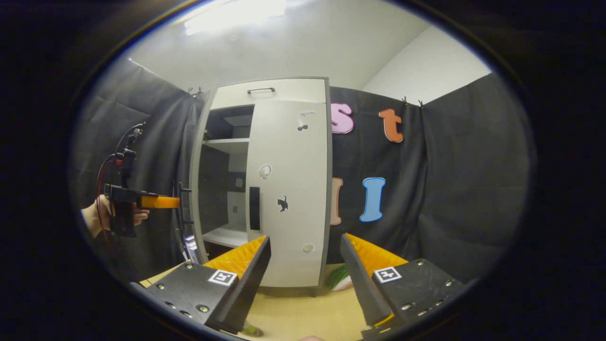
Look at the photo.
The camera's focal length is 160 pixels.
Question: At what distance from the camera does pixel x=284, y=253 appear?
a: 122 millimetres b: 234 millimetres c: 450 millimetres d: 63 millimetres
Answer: c

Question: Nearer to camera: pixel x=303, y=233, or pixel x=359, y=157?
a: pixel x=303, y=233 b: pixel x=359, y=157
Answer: a

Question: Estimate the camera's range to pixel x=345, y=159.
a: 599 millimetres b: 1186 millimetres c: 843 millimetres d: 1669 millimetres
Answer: c

